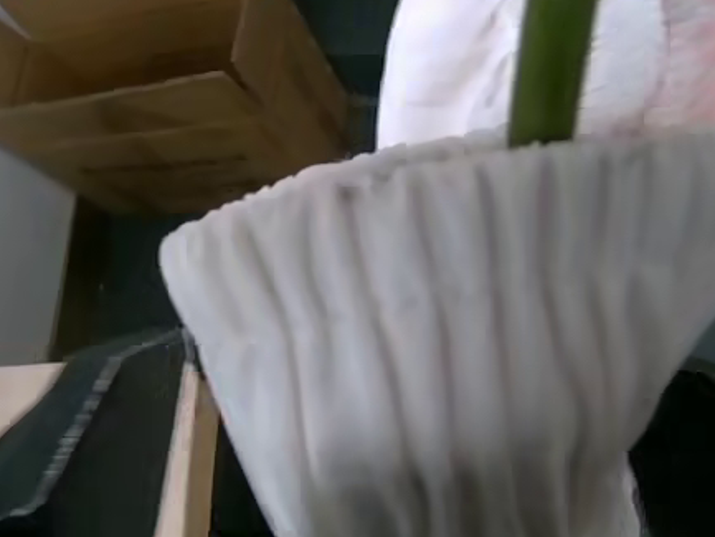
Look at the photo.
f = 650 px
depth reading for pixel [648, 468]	8 centimeters
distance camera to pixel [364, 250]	7 centimeters
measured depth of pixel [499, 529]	7 centimeters
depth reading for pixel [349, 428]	7 centimeters
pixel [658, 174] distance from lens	6 centimeters
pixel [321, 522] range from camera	7 centimeters
